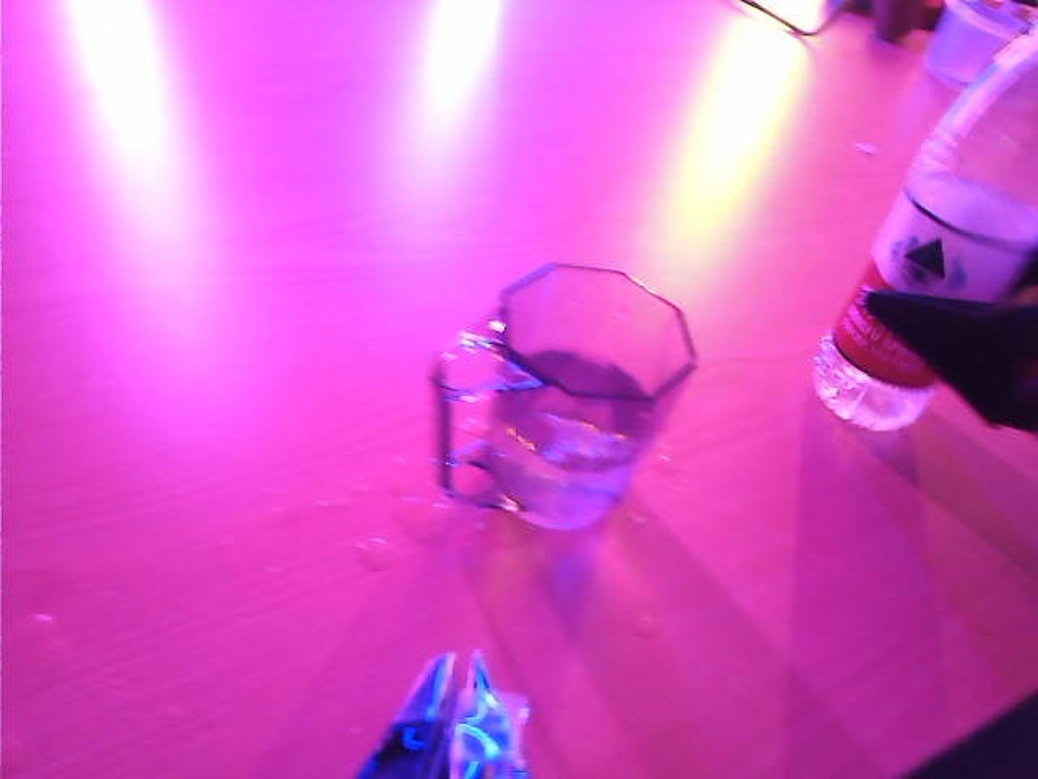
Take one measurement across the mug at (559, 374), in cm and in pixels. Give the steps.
True size ≈ 12.2 cm
Edges: (487, 504), (617, 272)
Size in pixels = √((617 − 487)² + (504 − 272)²) = 266 px
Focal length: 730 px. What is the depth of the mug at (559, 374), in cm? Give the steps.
Depth = focal length × true size ÷ size in pixels = 730 × 12.2 ÷ 266 = 33.5 cm
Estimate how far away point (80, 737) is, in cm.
25.7
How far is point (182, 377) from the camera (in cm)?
37.3
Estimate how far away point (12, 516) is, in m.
0.31
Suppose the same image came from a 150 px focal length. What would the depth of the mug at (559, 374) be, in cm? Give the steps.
Depth = focal length × true size ÷ size in pixels = 150 × 12.2 ÷ 266 = 6.9 cm
